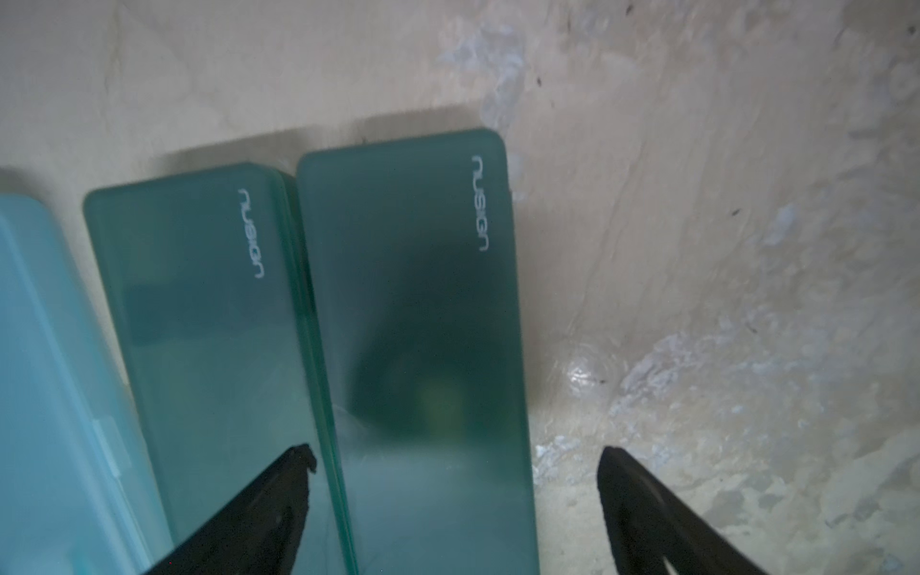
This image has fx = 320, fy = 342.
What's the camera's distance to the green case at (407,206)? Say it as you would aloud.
Four inches.

